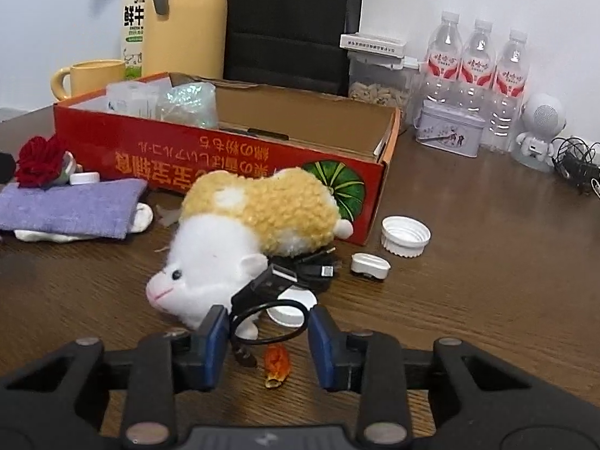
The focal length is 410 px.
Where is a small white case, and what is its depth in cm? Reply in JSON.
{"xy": [370, 266], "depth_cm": 26.9}
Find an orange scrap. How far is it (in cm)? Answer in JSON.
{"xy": [276, 362], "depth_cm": 19.5}
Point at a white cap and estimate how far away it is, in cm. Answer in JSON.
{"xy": [405, 237], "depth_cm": 31.0}
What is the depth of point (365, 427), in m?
0.06
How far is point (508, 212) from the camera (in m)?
0.41
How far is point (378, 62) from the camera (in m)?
0.57
